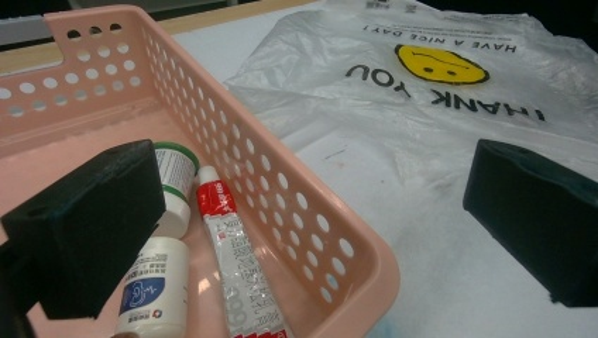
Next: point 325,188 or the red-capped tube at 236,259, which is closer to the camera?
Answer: point 325,188
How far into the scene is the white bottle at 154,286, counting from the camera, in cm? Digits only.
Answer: 14.8
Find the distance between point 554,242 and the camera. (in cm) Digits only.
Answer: 6.2
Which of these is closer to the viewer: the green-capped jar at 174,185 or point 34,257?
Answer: point 34,257
